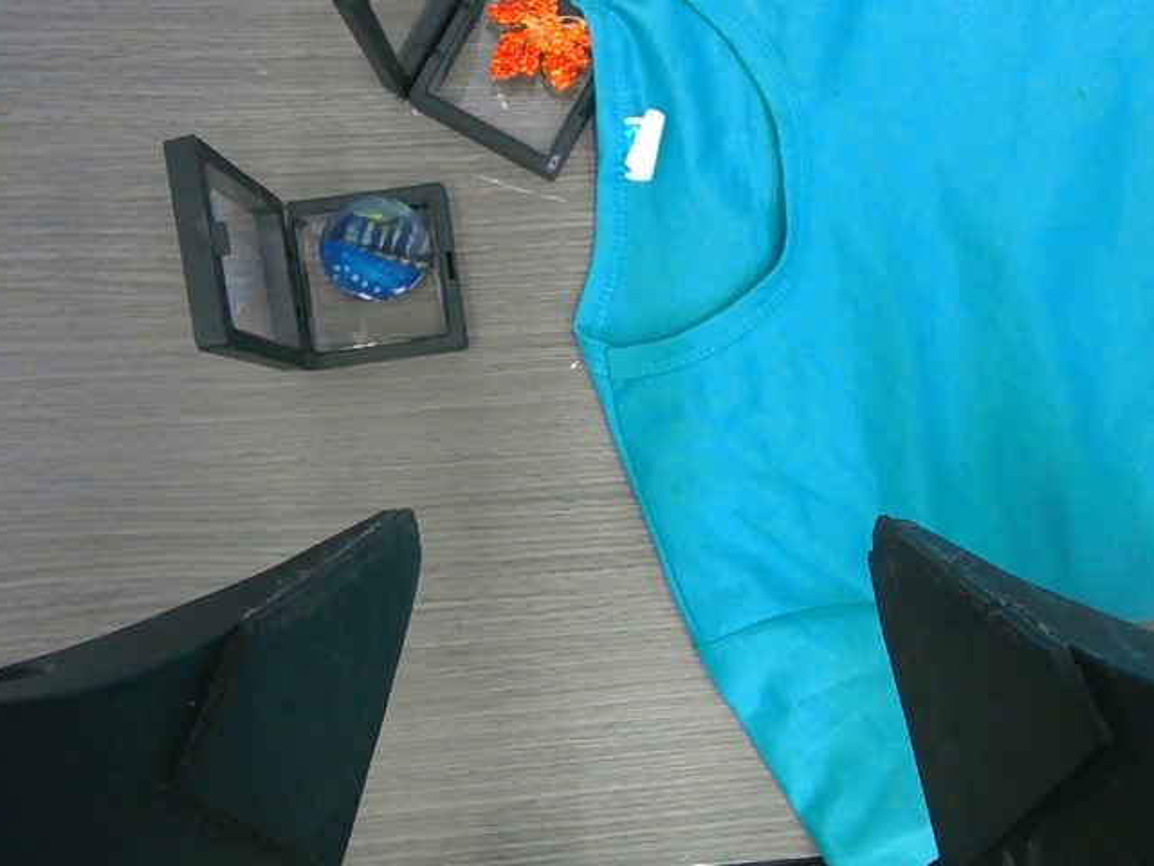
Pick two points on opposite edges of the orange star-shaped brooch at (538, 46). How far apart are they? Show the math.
True size ≈ 3.8 cm
Edges: (498, 46), (590, 46)
Apparent size = 590 - 498 = 92 px
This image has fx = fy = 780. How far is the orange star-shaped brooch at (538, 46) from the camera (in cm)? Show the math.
Depth = focal length · true size / apparent size = 780 · 3.8 / 92 = 32.2 cm
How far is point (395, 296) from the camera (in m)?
0.312
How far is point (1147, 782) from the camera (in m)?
0.067
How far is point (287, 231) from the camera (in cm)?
31.4
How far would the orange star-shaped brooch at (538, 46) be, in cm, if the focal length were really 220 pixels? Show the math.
Depth = focal length · true size / apparent size = 220 · 3.8 / 92 = 9.1 cm
